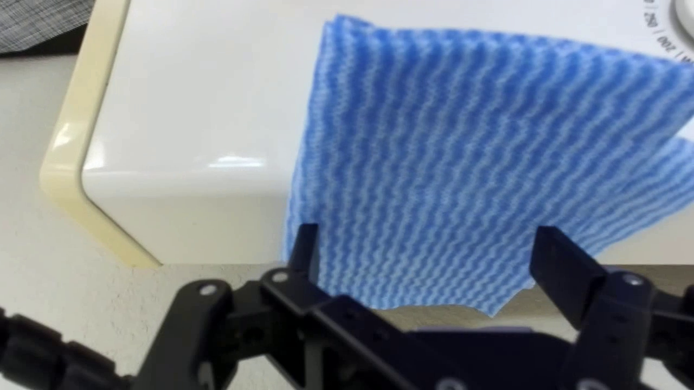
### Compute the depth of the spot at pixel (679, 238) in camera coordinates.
6.9 inches

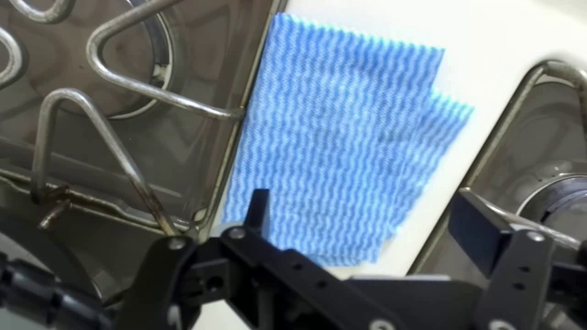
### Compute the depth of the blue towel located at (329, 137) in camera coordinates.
9.2 inches

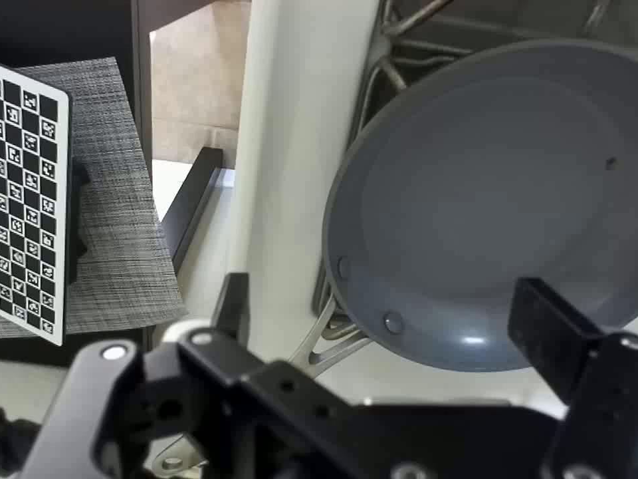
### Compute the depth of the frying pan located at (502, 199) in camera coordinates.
12.6 inches

